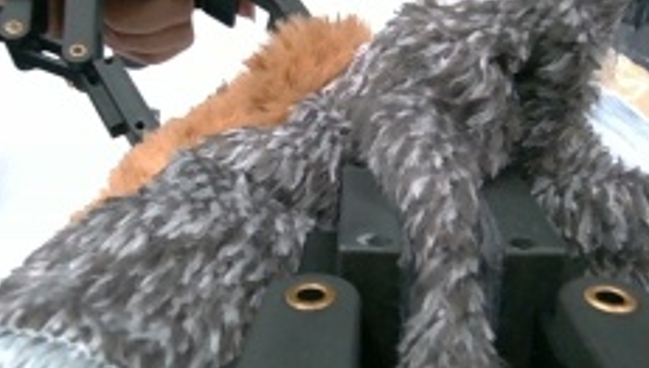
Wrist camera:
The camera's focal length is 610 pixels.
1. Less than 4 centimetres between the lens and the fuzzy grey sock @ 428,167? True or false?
false
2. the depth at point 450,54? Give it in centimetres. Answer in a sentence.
Point 450,54 appears at a camera distance of 8.8 centimetres.
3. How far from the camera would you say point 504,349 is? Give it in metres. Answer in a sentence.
Seen from the camera, point 504,349 lies at a depth of 0.077 metres.
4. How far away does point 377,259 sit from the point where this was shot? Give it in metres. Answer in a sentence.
The camera sees point 377,259 at a depth of 0.076 metres.
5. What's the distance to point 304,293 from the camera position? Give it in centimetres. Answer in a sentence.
Seen from the camera, point 304,293 lies at a depth of 7.3 centimetres.
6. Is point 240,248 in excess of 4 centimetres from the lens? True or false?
true
